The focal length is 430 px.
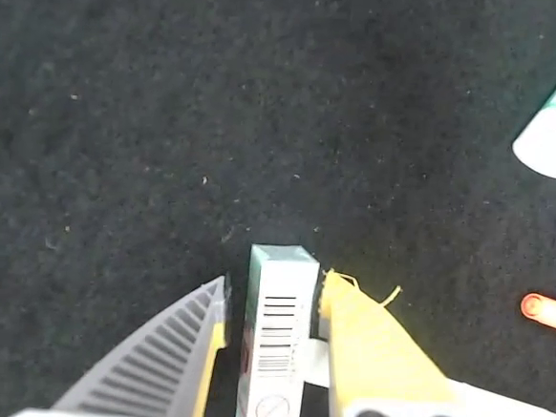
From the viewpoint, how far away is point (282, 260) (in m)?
0.112

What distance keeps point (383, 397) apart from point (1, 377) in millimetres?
100

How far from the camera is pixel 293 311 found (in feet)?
0.381

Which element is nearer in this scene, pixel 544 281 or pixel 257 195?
pixel 257 195

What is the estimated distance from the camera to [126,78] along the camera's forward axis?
110 millimetres

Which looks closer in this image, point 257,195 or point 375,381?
point 375,381

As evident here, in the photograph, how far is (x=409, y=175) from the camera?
0.147m

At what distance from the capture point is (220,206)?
0.126 metres

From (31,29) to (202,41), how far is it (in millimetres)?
41

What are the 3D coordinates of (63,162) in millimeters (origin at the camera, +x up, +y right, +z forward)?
(12, -54, 108)

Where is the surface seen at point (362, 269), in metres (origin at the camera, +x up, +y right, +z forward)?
(-0.021, 0.029, 0.149)

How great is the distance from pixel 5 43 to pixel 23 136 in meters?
0.022

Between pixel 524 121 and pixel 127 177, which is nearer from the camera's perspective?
pixel 127 177

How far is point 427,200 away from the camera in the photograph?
0.153 m

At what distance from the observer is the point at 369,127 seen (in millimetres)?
139

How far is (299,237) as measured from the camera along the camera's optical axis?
138 mm

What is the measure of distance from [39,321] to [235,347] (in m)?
0.056

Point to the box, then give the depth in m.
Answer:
(275, 343), 0.117 m
